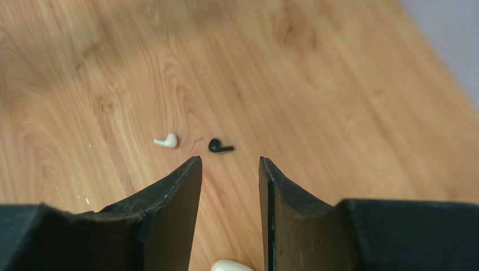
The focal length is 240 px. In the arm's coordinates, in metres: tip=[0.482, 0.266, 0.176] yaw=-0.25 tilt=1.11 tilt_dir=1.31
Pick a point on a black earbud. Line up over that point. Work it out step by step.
Black earbud: pixel (215, 147)
Where the gripper would land: (232, 177)
Error right in the image ≈ -0.021 m
Error up in the image ≈ 0.037 m
Image right, in the arm's axes = (cos(yaw), sin(yaw)) = (cos(-0.25), sin(-0.25)) = (0.969, -0.247)
Image up, in the arm's axes = (-sin(yaw), cos(yaw)) = (0.247, 0.969)
Move = error right * image right + error up * image up = -0.021 * (0.969, -0.247) + 0.037 * (0.247, 0.969) = (-0.011, 0.041) m
Goal = tip + move = (0.482, 0.266) + (-0.011, 0.041) = (0.471, 0.307) m
Length of the move = sqrt((-0.011)^2 + 0.041^2) = 0.042 m
Lined up before the move (within 0.02 m)? 0.042 >= 0.02, so no
